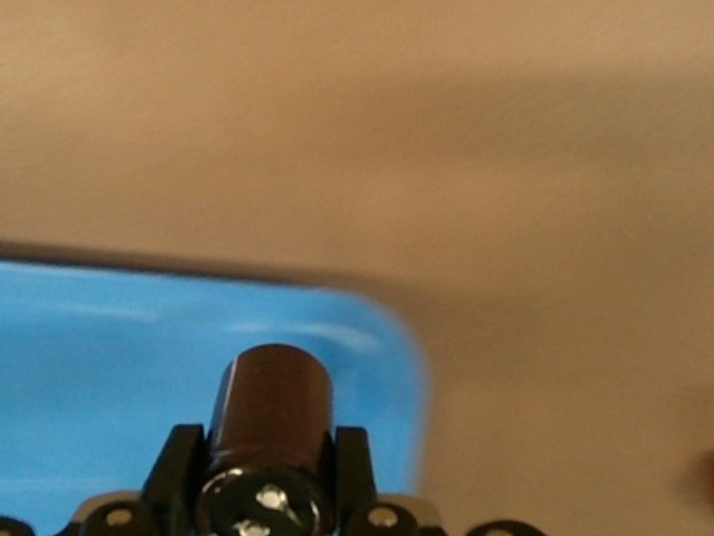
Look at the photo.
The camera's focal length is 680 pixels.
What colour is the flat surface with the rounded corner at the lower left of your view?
Bright blue
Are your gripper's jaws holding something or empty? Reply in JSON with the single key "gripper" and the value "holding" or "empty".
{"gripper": "holding"}
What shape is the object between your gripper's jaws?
It is a cylinder.
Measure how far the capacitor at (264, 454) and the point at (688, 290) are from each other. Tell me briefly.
The 3D distance between the capacitor at (264, 454) and the point at (688, 290) comes to 205 millimeters.
